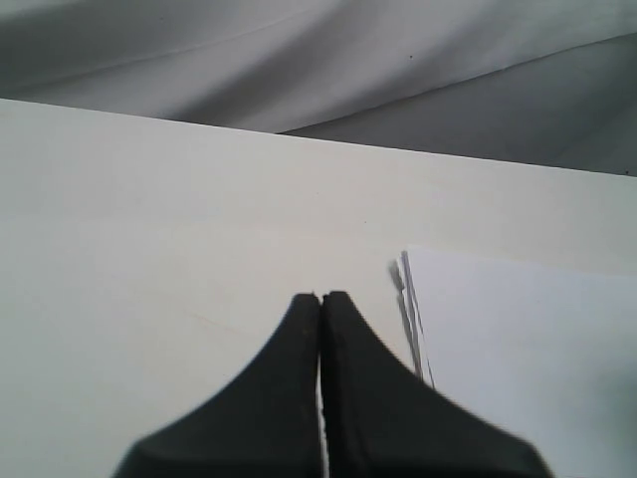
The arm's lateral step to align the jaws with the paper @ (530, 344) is 16.4cm right.
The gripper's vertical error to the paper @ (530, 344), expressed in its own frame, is 15.6cm down.
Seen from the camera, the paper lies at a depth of 38.5cm.
